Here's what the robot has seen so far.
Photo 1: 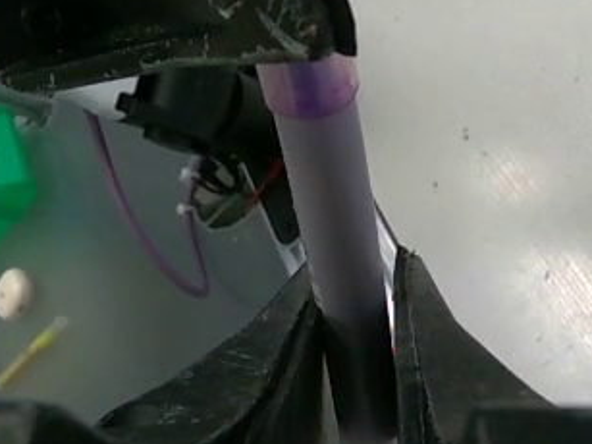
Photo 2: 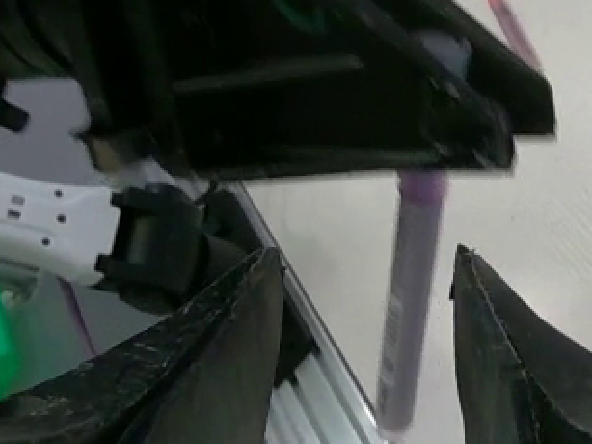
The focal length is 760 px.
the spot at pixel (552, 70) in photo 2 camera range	20.7 inches
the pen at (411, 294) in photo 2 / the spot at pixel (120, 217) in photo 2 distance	15.9 inches
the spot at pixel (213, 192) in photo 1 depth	25.5 inches
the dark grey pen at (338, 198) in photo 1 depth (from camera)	4.1 inches
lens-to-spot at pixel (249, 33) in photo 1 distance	2.8 inches
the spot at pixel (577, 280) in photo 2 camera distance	18.4 inches
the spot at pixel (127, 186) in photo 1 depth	29.6 inches
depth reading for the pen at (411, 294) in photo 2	7.5 inches
